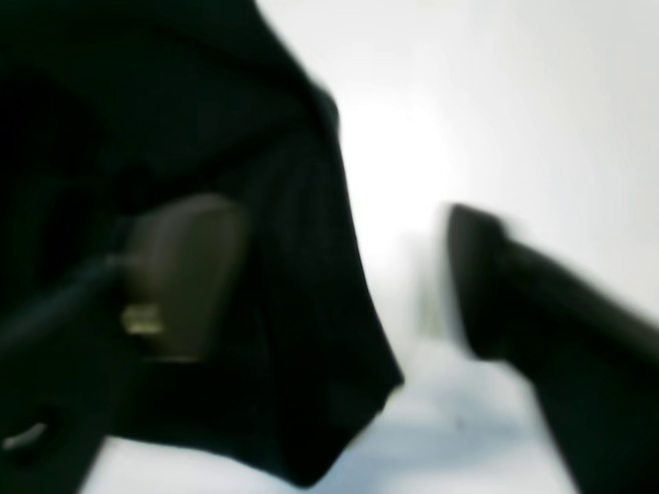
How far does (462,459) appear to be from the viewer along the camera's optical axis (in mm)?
186

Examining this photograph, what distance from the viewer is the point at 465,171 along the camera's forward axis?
181mm

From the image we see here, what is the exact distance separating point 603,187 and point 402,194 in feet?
0.312

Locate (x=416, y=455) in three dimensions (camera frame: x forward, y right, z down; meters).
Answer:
(0.187, 0.043, 0.104)

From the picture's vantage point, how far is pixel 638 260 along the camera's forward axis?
177 millimetres

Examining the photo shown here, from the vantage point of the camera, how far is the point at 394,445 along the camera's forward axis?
18.7 cm

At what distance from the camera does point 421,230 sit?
181 mm

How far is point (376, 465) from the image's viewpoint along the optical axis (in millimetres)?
187

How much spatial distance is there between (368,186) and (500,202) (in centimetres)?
6.3

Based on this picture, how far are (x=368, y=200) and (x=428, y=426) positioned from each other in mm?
115

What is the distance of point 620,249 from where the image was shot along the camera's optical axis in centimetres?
17.8

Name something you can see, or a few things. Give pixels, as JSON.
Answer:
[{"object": "cloth", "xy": [301, 287]}]

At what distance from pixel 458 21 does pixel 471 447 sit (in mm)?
205

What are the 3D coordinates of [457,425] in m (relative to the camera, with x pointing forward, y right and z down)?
(0.185, 0.063, 0.088)

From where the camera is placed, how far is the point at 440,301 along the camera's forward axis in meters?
0.182
